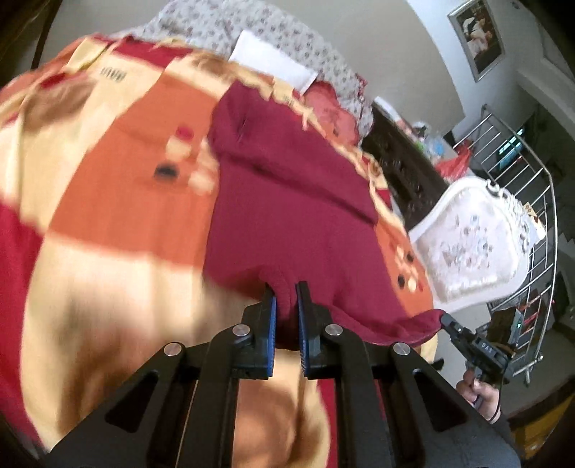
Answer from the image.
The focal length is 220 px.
**is the point at (346, 189) closer than 200mm to the camera
True or false?**
False

**is the point at (154, 79) closer than 99mm to the camera
True or false?**
False

**is the point at (274, 204) closer than 200mm to the camera
True or false?**
False

**is the point at (159, 295) closer than 250mm to the camera
True or false?**
True

**is the point at (322, 76) closer than 2000mm to the camera
True or false?**
True

**is the point at (194, 329) closer than 360mm to the camera
True or false?**
True

**What distance is the point at (321, 120) from the camera at? Answer in a sentence.**
The depth is 927mm.

